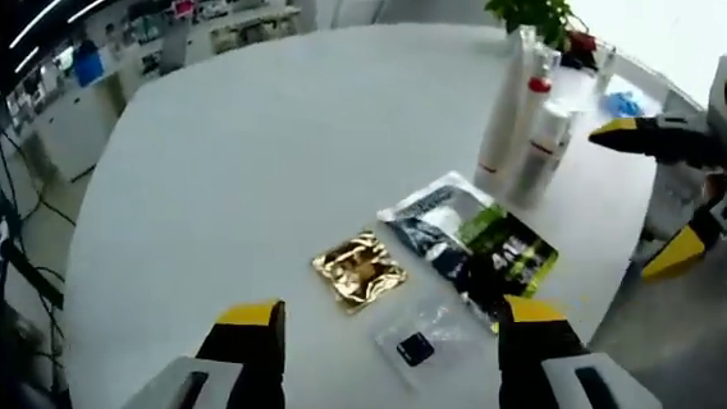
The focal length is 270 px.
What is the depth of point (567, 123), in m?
0.22
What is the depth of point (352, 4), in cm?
99.0
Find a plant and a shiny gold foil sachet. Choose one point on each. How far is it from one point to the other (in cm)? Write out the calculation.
Plant: pixel (530, 0), depth ≈ 68.9 cm
Shiny gold foil sachet: pixel (360, 271), depth ≈ 22.5 cm
Offset across the image ≈ 91.7 cm
Depth offset = 68.9 - 22.5 = 46.4 cm
Distance = sqrt(offset across the image^2 + depth offset^2) = sqrt(91.7^2 + 46.4^2) = 102.8 cm
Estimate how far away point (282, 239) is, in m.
0.24
